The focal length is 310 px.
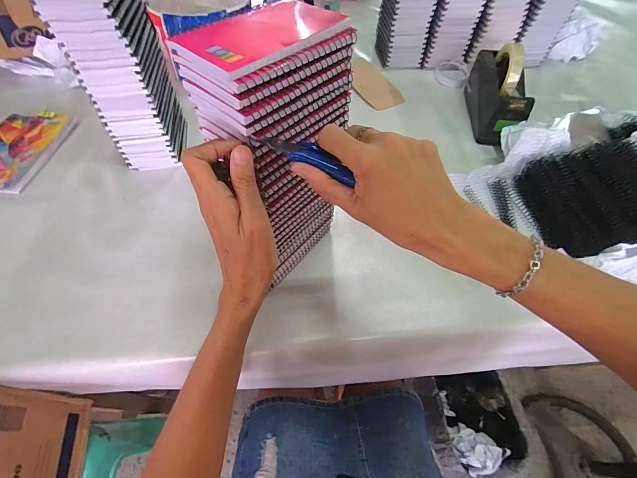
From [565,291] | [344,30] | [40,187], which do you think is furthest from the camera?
[40,187]

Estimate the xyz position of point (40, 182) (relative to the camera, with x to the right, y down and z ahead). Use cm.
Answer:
(-47.7, -9.7, 52.1)

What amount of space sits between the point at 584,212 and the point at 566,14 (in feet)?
1.60

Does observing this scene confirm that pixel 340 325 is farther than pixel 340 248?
No

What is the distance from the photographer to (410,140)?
9.05 inches

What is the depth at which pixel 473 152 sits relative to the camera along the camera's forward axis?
23.15 inches

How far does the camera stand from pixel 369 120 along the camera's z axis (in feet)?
2.12

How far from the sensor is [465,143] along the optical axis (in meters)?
0.60

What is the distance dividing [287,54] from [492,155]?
491 millimetres

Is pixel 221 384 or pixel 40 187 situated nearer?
pixel 221 384

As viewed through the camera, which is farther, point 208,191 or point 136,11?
point 136,11

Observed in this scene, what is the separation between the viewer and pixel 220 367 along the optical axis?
26.2 cm

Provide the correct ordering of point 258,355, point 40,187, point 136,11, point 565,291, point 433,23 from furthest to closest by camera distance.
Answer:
point 433,23
point 40,187
point 136,11
point 258,355
point 565,291

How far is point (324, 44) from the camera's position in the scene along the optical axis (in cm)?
25.0

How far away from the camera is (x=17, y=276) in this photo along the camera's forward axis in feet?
1.40

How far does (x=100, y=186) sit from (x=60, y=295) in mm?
196

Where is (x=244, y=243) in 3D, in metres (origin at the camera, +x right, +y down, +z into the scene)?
(-0.059, 0.003, 0.246)

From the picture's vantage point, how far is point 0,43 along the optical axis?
1.977 ft

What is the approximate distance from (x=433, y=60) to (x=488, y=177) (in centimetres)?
37.2

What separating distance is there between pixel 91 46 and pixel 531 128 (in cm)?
65.4

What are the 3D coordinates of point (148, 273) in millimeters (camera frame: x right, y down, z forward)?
(-244, 50, 438)

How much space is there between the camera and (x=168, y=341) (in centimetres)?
38.3

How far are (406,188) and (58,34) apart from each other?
479 millimetres
